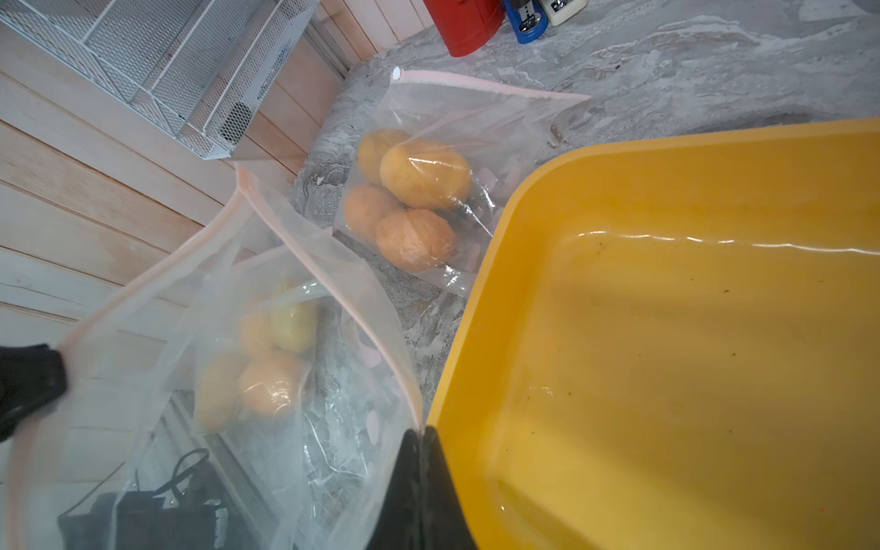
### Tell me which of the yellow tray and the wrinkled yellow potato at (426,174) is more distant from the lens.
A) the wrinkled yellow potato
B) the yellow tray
A) the wrinkled yellow potato

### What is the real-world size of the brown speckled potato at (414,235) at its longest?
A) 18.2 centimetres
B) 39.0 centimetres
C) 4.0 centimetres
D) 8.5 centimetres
D) 8.5 centimetres

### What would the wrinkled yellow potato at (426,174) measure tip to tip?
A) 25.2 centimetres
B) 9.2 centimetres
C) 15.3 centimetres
B) 9.2 centimetres

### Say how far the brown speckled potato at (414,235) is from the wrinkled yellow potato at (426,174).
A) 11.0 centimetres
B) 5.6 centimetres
B) 5.6 centimetres

